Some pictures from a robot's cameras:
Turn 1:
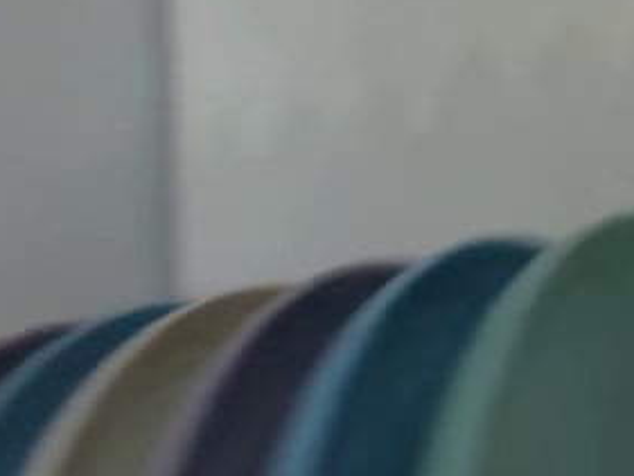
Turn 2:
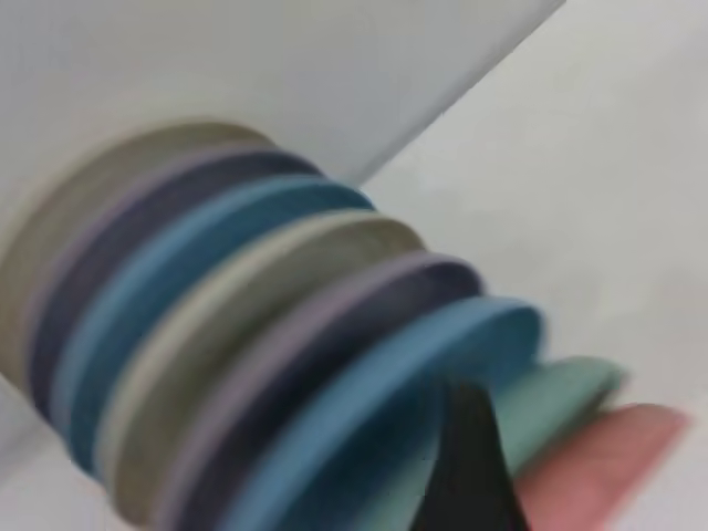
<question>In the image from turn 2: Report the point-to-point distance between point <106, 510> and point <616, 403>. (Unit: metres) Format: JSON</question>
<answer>{"answer_m": 0.327}</answer>
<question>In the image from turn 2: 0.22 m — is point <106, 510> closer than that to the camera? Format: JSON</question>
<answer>{"answer": false}</answer>
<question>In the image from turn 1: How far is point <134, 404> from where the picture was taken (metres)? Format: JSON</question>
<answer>{"answer_m": 0.315}</answer>
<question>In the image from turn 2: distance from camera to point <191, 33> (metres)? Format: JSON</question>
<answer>{"answer_m": 0.321}</answer>
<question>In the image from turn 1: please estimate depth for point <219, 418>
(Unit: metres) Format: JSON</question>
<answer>{"answer_m": 0.298}</answer>
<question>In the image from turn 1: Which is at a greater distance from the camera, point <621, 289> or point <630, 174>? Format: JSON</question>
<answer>{"answer": "point <630, 174>"}</answer>
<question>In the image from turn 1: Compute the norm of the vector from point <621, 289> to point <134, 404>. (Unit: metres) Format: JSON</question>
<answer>{"answer_m": 0.120}</answer>
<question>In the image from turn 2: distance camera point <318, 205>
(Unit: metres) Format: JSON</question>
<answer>{"answer_m": 0.306}</answer>
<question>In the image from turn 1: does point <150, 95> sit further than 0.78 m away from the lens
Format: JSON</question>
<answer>{"answer": false}</answer>
